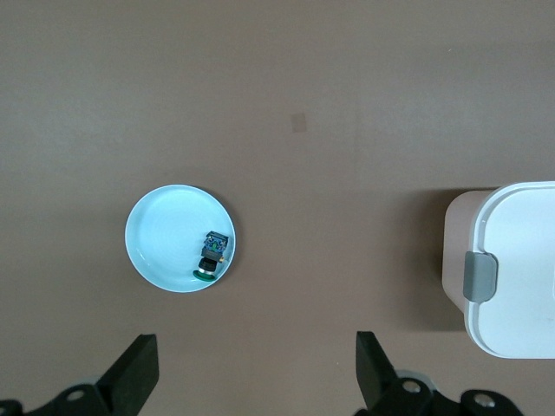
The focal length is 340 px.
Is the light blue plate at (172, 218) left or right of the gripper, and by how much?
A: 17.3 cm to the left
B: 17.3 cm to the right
A
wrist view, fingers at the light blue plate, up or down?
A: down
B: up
B
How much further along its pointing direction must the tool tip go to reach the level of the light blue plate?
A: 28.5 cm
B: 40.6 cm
B
